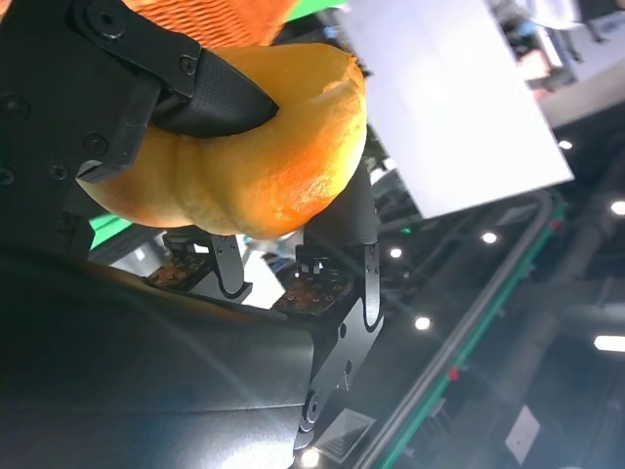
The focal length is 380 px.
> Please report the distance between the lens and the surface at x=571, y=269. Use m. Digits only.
3.379
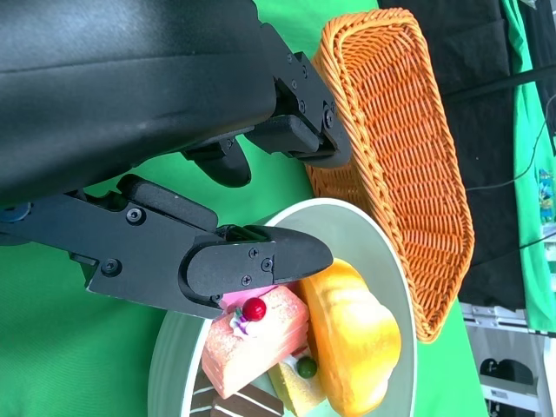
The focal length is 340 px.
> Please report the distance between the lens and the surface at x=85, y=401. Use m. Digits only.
0.183
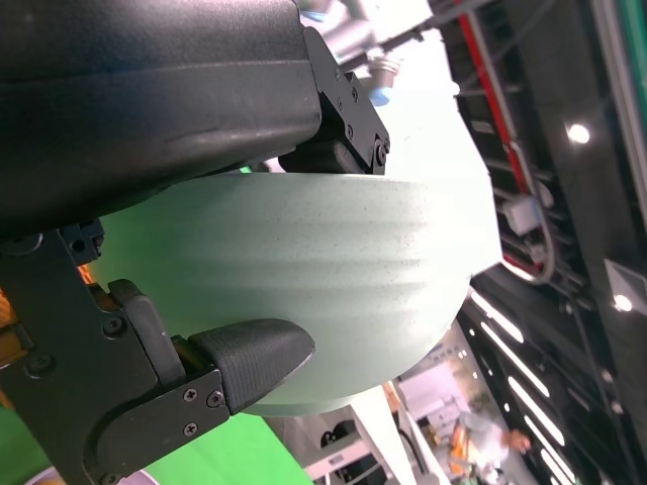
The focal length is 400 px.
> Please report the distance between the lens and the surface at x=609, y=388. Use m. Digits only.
4.588
